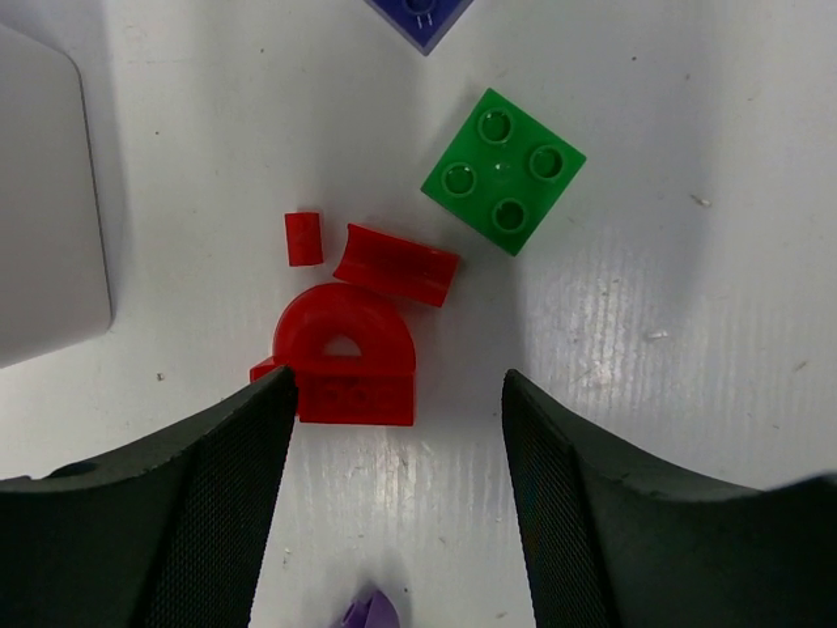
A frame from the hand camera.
Looking through the camera, the red arch brick at [344, 360] is about 154mm away.
The green square brick at [504, 172] appears at a camera distance of 132mm.
The width of the green square brick at [504, 172] is 31mm.
